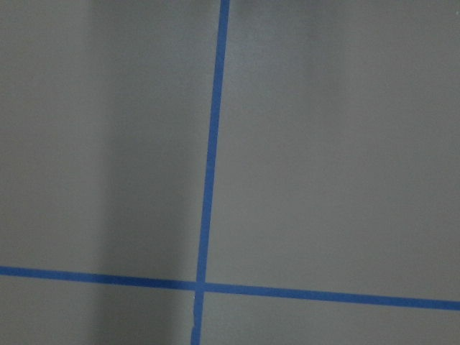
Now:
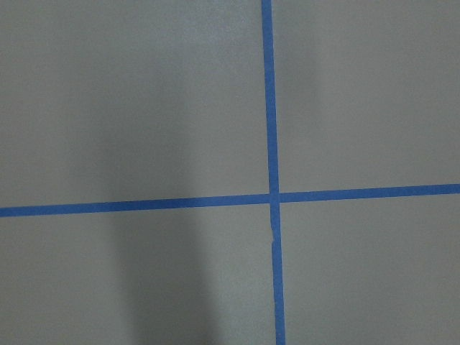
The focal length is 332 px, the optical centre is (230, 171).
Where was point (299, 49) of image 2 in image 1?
[239, 154]
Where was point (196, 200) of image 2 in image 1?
[127, 279]
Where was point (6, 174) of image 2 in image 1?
out of view
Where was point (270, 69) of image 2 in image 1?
[211, 167]
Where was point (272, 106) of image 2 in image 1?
[209, 201]
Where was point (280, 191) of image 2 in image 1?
[206, 281]
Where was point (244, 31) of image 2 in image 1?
[191, 131]
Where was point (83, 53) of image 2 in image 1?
[44, 131]
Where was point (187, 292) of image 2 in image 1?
out of view
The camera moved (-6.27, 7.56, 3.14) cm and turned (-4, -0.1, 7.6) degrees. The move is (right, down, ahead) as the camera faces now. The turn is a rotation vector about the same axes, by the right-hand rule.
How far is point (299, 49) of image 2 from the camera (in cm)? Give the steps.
Match in image 1: (239, 154)
Lens distortion: small
Without the rotation = (239, 154) rotated by (4, 0.1, -7.6) degrees = (236, 130)
Shift in y = 130 - 49 = 81 px
Pixels from centre = 130 - 171 = -41 px
Depth = (focal length × move down - pixels from centre × move ahead) / shift = (332 × 7.56 - (-41) × 3.14) / 81 = (2509.92 - (-128.74)) / 81 = 2638.66 / 81 = 32.6 cm
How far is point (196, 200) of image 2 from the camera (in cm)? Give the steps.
Match in image 1: (127, 279)
Lens distortion: small
Without the rotation = (127, 279) rotated by (4, 0.1, -7.6) degrees = (143, 266)
Shift in y = 266 - 200 = 66 px
Pixels from centre = 266 - 171 = 95 px
Depth = (focal length × move down - pixels from centre × move ahead) / shift = (332 × 7.56 - 95 × 3.14) / 66 = (2509.92 - 298.3) / 66 = 2211.62 / 66 = 33.5 cm
